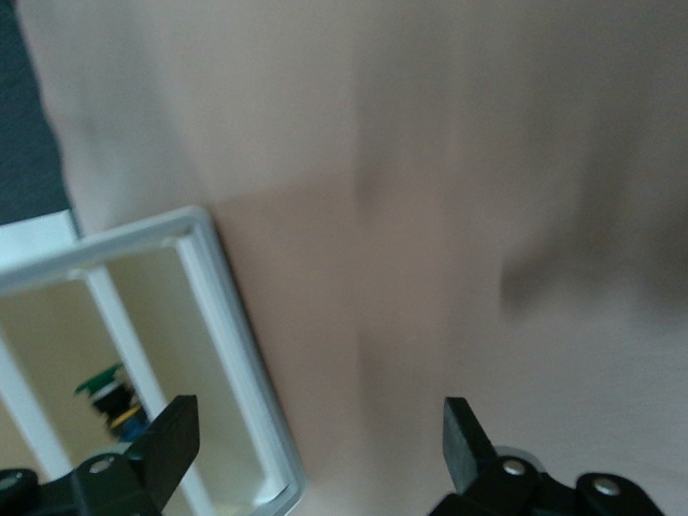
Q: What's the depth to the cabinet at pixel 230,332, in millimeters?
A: about 343 mm
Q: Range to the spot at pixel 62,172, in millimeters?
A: about 614 mm
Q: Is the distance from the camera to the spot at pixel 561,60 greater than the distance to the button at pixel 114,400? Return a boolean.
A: false
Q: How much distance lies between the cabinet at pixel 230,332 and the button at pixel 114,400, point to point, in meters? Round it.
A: about 0.11 m
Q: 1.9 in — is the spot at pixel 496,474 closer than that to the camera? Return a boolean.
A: false
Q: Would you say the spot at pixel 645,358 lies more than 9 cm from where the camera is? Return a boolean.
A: true
